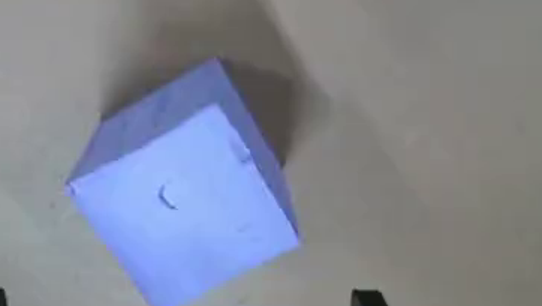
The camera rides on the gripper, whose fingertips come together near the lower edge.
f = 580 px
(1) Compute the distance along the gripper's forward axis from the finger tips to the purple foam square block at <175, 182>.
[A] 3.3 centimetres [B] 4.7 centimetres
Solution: [A] 3.3 centimetres
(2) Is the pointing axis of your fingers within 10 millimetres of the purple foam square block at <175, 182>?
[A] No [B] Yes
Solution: [A] No
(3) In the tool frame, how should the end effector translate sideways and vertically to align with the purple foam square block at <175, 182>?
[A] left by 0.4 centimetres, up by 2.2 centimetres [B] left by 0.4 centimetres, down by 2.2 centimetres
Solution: [A] left by 0.4 centimetres, up by 2.2 centimetres
